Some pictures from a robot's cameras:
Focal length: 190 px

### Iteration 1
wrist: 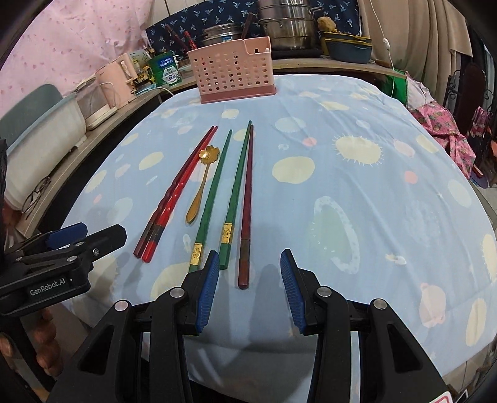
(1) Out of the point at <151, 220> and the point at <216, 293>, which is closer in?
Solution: The point at <216, 293>
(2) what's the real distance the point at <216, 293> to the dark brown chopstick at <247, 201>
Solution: 8.6 centimeters
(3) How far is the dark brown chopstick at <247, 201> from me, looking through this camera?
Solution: 17.8 centimeters
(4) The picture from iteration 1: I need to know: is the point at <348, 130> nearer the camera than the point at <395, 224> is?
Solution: No

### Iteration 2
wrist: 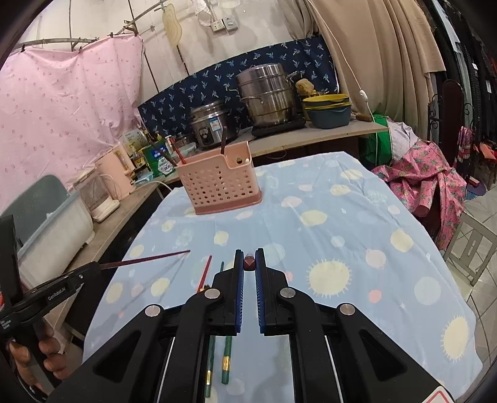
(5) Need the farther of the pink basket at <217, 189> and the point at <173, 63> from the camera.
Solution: The point at <173, 63>
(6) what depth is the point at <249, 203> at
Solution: 47.8 centimeters
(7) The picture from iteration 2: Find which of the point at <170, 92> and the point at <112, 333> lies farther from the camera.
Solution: The point at <170, 92>
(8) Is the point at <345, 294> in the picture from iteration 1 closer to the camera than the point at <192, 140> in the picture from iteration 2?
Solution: Yes
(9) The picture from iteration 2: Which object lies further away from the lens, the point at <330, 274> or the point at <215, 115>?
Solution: The point at <215, 115>
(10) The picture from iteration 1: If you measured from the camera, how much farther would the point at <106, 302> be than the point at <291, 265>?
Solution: 3.2 centimeters
